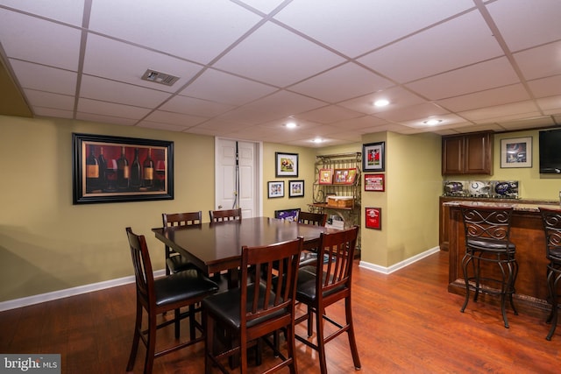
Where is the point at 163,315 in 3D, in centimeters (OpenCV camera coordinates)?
(-125, 138, 291)

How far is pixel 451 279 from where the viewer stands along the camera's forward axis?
3.48 meters

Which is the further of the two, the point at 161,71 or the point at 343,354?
the point at 343,354

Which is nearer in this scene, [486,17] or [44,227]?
[486,17]

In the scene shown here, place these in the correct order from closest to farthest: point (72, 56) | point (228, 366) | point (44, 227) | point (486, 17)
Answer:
1. point (486, 17)
2. point (72, 56)
3. point (228, 366)
4. point (44, 227)

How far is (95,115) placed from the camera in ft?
10.2

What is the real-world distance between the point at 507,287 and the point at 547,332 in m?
0.44

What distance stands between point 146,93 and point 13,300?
9.50 ft

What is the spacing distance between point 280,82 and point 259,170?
10.5 feet

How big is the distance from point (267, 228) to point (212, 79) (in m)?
1.47

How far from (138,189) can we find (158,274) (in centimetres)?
131

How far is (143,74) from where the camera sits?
1927 mm

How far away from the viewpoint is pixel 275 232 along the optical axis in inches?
99.0

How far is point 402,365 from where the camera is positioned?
6.87 ft

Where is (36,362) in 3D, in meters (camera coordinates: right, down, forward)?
(-1.94, 1.39, 2.16)

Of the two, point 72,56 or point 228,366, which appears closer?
point 72,56

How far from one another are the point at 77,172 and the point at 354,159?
4485 mm

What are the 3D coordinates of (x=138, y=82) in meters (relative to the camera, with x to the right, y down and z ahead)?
(-1.09, -0.80, 2.08)

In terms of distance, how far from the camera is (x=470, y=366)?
2.09 m

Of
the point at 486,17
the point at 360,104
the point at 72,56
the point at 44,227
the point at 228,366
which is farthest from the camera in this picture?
the point at 44,227

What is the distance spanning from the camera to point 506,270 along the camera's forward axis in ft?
10.1

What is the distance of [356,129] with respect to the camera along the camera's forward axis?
3986mm

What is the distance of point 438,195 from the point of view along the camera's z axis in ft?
17.8
